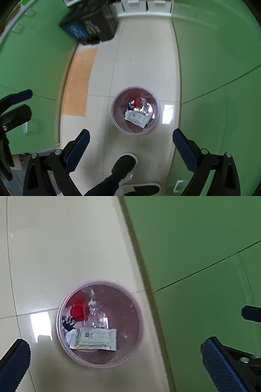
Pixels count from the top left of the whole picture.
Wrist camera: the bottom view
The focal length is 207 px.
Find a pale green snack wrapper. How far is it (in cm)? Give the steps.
Location: (95, 339)
Edges: (71, 337), (116, 339)
Size in the image = sqrt((116 - 71)^2 + (339 - 337)^2) = 45 px
Real size: about 14.0 cm
Distance from the camera = focal length * real size / size in the image = 207 * 14.0 / 45 = 64.4 cm
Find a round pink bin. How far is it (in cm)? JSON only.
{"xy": [137, 314], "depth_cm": 51.9}
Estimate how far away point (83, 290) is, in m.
0.519
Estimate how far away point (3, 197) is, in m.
0.675
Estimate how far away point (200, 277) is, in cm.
48.4
